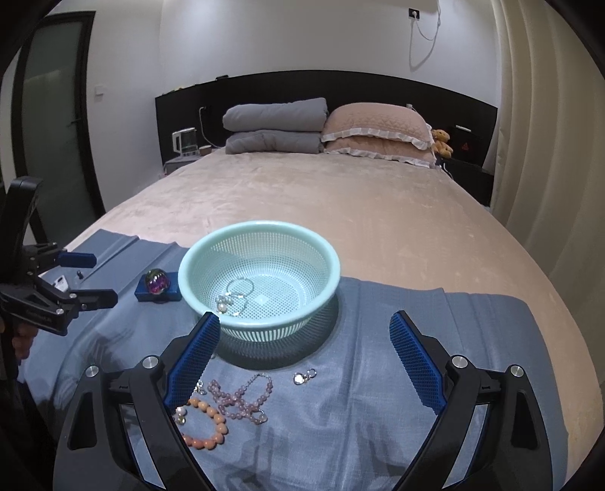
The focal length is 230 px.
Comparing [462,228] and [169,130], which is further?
[169,130]

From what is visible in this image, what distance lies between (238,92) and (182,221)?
4.852 feet

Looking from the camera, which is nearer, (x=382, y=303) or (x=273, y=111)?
(x=382, y=303)

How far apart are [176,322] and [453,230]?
0.639 metres

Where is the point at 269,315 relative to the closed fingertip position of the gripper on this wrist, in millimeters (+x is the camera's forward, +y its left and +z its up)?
(180, 45, -51)

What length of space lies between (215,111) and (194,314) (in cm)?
184.2

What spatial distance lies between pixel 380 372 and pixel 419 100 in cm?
170.3

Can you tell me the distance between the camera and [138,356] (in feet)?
0.763

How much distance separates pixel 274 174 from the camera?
856mm

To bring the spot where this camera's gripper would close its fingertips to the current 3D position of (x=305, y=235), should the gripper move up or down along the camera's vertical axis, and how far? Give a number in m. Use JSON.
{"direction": "up", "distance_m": 0.061}

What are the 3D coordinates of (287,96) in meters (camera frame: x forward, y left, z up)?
(1.408, 0.102, 1.118)

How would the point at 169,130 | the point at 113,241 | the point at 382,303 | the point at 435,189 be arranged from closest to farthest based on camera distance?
the point at 382,303 → the point at 113,241 → the point at 435,189 → the point at 169,130

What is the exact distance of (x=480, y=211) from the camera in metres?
0.652

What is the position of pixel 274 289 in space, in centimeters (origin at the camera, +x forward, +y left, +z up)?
(35.1, 4.1, -5.7)

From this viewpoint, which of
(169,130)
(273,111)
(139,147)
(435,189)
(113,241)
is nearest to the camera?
(113,241)

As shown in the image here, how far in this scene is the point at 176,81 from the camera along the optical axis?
1465 millimetres

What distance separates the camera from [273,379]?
0.236 meters

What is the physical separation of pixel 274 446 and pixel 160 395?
18.3 centimetres

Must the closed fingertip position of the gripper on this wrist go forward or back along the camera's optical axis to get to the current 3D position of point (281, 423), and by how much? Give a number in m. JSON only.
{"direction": "forward", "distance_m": 0.061}

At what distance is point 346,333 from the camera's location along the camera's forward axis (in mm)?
285

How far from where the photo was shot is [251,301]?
0.328m

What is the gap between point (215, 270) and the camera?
1.123 ft

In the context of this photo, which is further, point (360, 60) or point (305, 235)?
point (360, 60)

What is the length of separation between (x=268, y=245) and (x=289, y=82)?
1.542 meters

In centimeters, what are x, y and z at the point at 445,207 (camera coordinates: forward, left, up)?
(63.8, -46.0, 14.1)

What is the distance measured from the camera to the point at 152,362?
0.215 feet

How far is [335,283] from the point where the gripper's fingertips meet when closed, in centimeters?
13.7
